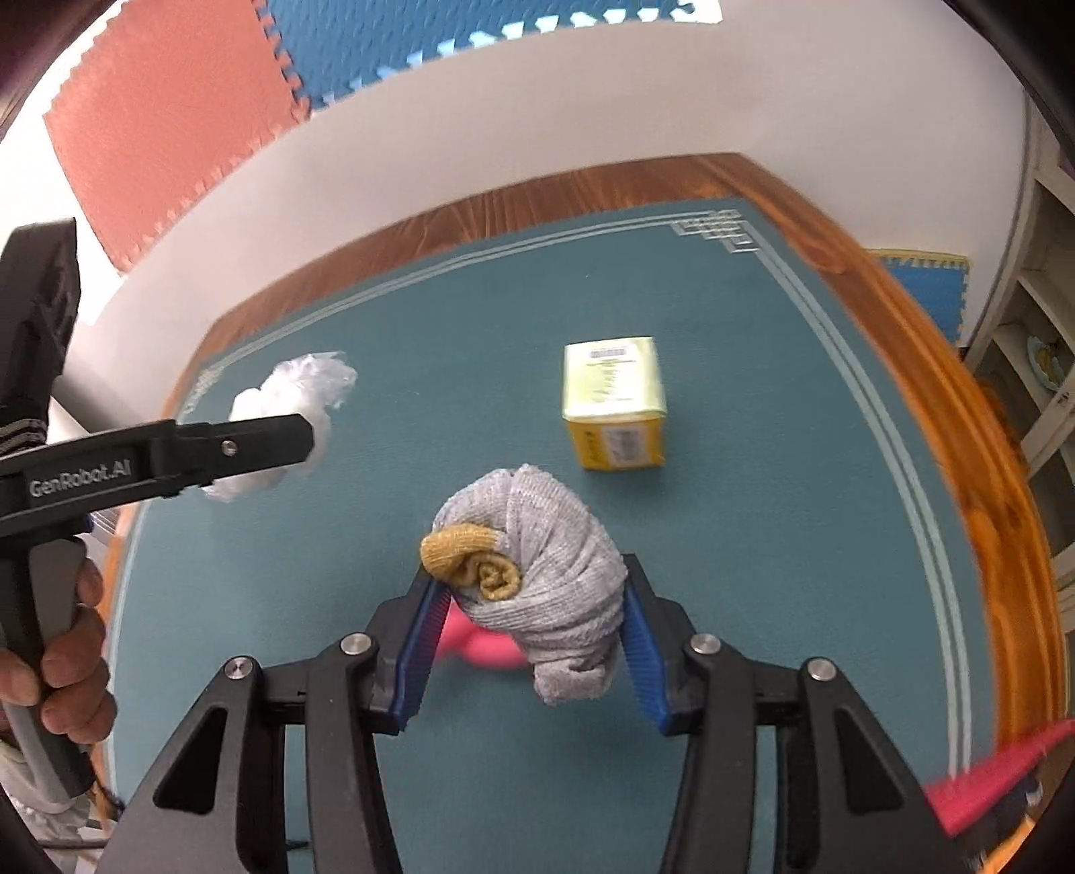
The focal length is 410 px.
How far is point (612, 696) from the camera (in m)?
0.157
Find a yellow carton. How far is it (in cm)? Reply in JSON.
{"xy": [615, 404], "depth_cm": 18.2}
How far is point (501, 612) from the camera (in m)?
0.097
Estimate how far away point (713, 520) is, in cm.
18.7
